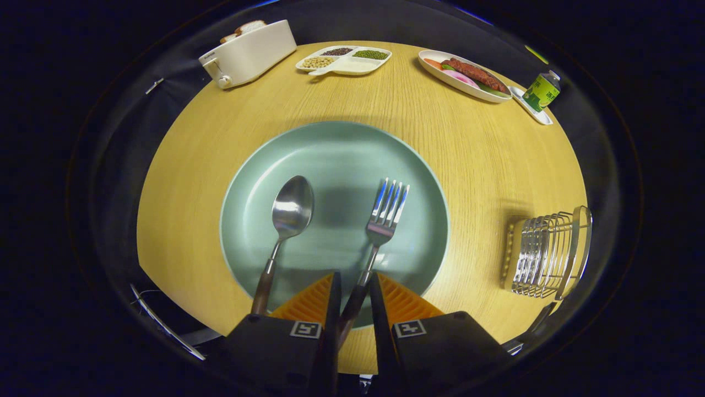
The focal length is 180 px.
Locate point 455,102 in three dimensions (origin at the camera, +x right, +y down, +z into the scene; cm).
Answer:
(14.7, -17.5, 19.5)

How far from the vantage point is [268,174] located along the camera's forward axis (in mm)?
163

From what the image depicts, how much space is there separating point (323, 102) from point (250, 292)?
26.0 cm

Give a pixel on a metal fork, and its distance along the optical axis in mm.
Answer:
[382, 220], 152 mm

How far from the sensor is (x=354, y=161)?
167 millimetres

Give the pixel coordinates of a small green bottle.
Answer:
(543, 90)

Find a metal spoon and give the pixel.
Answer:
[291, 210]

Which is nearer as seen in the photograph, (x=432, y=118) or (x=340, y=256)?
(x=340, y=256)

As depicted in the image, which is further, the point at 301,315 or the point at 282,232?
the point at 282,232

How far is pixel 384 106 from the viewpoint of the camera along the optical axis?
0.628 ft

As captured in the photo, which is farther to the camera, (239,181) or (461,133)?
(461,133)

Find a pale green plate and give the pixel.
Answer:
(331, 149)

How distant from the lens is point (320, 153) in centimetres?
16.9

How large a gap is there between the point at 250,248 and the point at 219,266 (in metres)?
0.07

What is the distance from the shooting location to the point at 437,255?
5.13 inches

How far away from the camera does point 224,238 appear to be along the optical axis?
133 millimetres

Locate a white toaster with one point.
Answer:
(248, 52)

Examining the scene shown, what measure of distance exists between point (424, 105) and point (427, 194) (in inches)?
5.96

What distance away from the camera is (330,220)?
0.512 ft

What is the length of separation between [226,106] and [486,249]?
18.14 inches

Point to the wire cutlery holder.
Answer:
(544, 254)

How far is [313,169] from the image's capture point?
16.6 centimetres

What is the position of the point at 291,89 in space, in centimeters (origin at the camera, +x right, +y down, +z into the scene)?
(-10.2, -20.8, 21.0)
